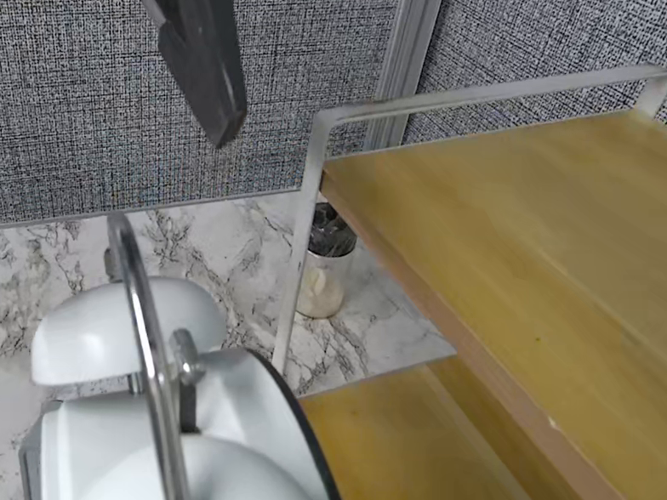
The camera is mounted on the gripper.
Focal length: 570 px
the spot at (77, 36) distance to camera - 67 cm
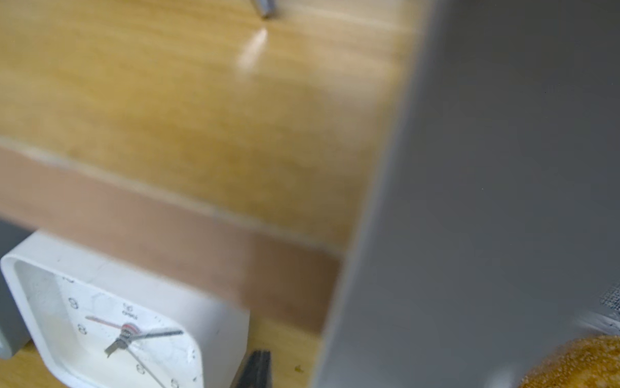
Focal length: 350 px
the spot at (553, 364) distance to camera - 35 cm
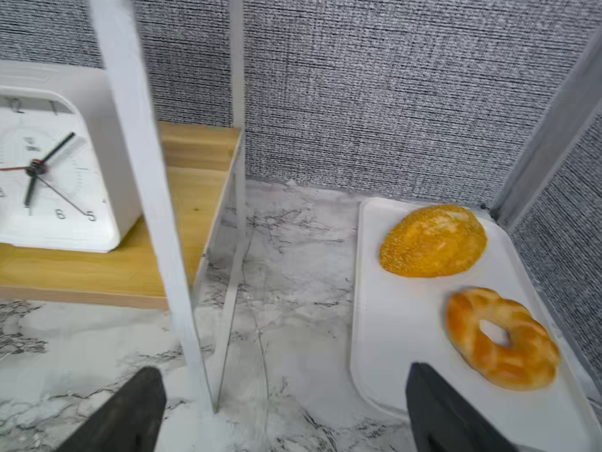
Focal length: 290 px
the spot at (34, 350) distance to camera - 29 cm
